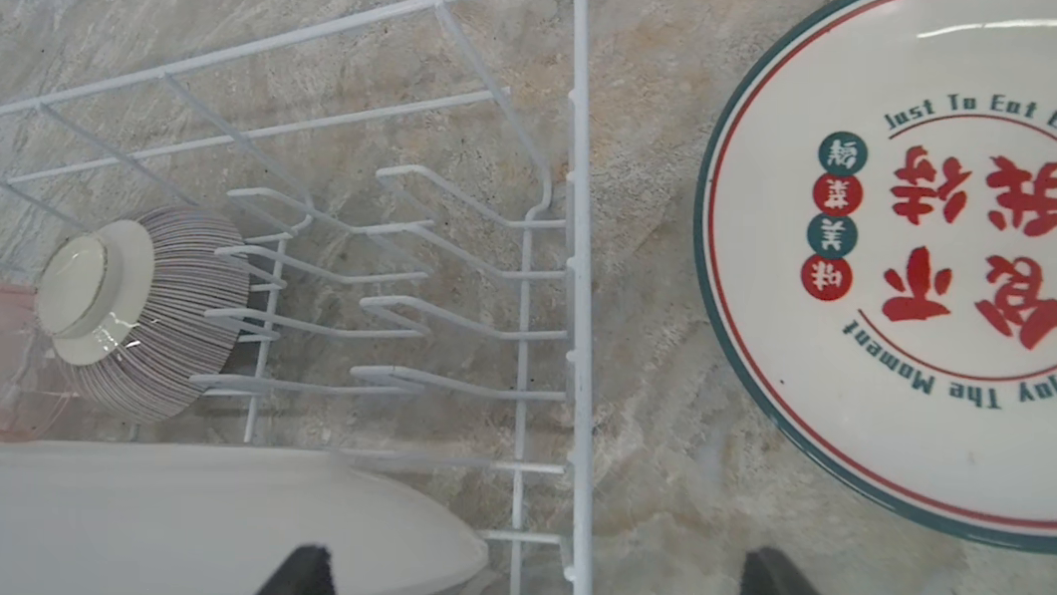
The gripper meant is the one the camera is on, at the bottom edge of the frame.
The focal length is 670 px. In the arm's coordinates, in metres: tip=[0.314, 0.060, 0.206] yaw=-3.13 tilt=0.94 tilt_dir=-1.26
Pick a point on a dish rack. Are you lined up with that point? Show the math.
Dish rack: at (579, 225)
Going straight down, the gripper lands at: (715, 538)
Offset right in the picture ~ -0.014 m
Offset up in the picture ~ 0.082 m
Picture right, in the arm's axes = (cos(yaw), sin(yaw)) = (cos(-3.13), sin(-3.13)) = (-1.000, -0.012)
Picture up, in the arm's axes = (-sin(yaw), cos(yaw)) = (0.012, -1.000)
Move = offset right * picture right + offset up * picture up = -0.014 * (-1.000, -0.012) + 0.082 * (0.012, -1.000) = (0.015, -0.082) m
New position = tip + move = (0.314, 0.060) + (0.015, -0.082) = (0.329, -0.022) m
Distance to move = sqrt(0.015**2 + (-0.082)**2) = 0.083 m
Lined up (within 0.02 m)? 0.083 >= 0.02, so no
